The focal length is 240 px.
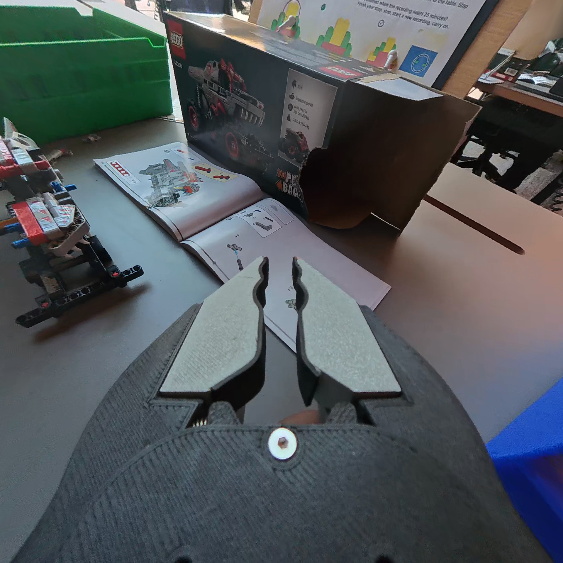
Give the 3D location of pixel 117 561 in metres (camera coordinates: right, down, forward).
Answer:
(-0.025, 0.043, 0.036)

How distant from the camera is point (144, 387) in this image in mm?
64

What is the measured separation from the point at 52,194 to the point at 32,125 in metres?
0.255

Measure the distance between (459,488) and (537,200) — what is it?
203.4 cm

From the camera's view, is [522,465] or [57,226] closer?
[522,465]

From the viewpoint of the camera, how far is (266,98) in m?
0.243

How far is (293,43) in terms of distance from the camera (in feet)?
0.835

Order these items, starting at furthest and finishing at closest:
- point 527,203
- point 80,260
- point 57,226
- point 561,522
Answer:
point 527,203 → point 80,260 → point 57,226 → point 561,522

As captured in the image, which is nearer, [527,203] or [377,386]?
[377,386]

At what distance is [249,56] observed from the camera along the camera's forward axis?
22.9cm

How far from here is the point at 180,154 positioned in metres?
0.352

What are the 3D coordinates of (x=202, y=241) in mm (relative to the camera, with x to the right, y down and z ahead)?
(-81, -41, 241)

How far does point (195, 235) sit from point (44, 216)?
0.115 metres

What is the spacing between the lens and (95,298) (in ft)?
0.665

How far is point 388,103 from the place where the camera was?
9.54 inches

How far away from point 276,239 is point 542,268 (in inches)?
13.43

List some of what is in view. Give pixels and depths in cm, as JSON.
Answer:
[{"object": "open instruction booklet", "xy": [213, 213], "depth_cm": 26.9}, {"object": "blue bin", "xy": [530, 456], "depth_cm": 11.8}]

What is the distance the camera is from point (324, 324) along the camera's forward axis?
3.39 inches
